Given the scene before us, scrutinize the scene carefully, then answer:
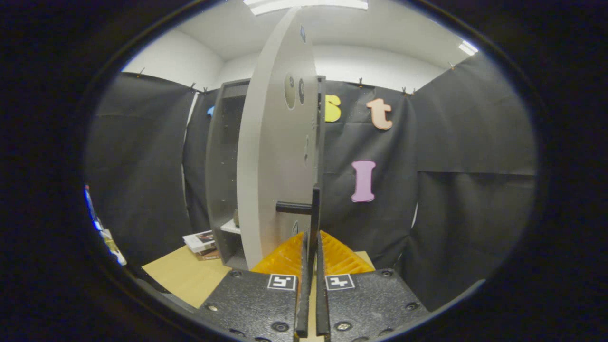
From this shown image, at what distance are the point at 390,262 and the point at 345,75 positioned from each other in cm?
192.1

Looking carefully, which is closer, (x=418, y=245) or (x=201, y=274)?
(x=201, y=274)

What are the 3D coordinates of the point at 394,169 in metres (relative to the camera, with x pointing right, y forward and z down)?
(0.624, 1.010, -0.062)

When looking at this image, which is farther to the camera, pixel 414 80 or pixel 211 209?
pixel 414 80

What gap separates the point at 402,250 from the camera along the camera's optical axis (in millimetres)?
1029

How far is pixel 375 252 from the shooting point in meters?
1.064

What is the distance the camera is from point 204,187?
991 millimetres

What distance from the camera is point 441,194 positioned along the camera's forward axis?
705mm

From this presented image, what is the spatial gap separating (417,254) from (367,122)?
3.975 feet

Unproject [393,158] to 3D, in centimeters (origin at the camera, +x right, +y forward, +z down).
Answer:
(61.7, 101.3, -15.4)

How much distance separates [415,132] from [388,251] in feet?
3.704

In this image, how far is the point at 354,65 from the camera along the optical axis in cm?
101.1

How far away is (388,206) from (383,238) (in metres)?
0.310

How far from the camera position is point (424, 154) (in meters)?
0.870

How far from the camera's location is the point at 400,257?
3.365 ft

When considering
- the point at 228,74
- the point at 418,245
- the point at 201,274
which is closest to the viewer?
the point at 201,274

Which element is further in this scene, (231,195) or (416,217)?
(416,217)

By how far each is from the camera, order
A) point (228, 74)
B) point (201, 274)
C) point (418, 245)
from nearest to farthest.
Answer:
point (201, 274) < point (418, 245) < point (228, 74)

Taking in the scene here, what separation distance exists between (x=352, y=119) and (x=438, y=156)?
67.0cm

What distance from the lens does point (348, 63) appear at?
1.017 metres

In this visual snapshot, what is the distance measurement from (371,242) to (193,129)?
1.813 meters

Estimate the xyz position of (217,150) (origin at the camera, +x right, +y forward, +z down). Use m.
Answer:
(-0.339, 0.503, -0.115)

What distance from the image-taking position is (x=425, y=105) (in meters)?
0.766
